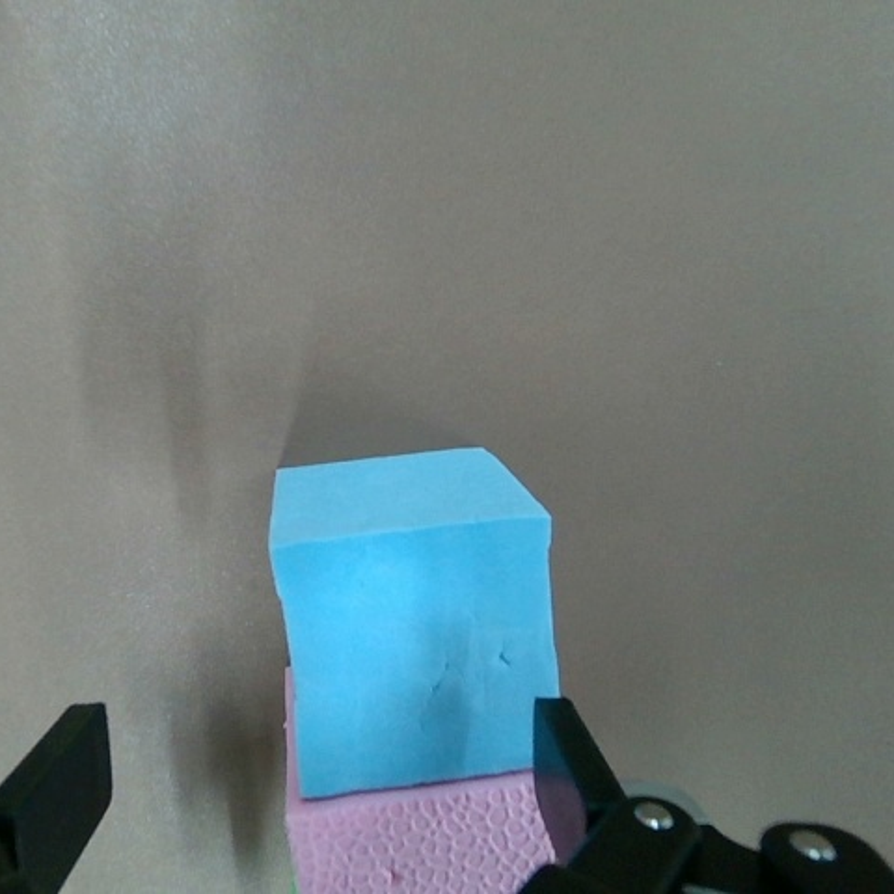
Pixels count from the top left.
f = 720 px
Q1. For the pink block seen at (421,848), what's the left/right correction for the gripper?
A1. right: 2.1cm

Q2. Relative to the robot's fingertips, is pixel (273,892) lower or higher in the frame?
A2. lower

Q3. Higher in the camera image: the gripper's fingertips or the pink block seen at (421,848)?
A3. the gripper's fingertips

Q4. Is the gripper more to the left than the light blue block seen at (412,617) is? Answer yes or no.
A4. yes

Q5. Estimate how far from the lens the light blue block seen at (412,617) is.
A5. 14.2cm

